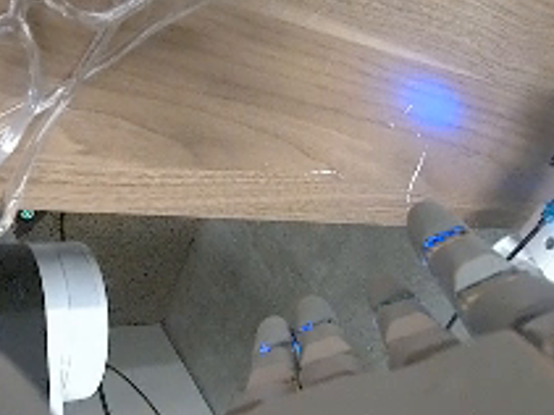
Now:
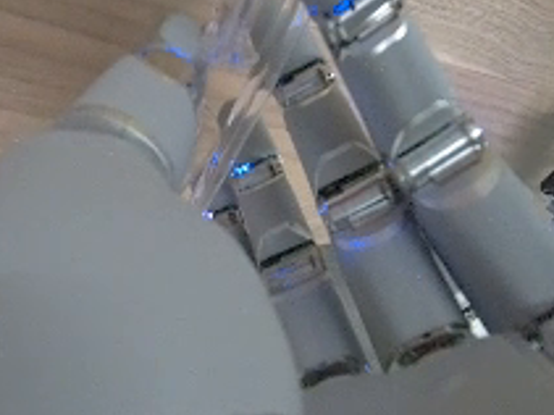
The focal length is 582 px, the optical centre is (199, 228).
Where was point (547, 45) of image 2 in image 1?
[533, 53]
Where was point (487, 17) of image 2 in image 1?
[458, 22]
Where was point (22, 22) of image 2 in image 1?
[35, 1]
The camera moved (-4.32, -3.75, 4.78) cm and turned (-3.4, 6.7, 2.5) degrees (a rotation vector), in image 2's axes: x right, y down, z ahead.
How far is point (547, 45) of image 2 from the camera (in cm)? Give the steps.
In image 1: (533, 53)
Lens distortion: small, but non-square pixels can throw off triangulation
Depth by eye ≈ 36.5 cm
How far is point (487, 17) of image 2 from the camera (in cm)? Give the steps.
In image 1: (458, 22)
Lens distortion: small, but non-square pixels can throw off triangulation
Depth by eye ≈ 30.6 cm
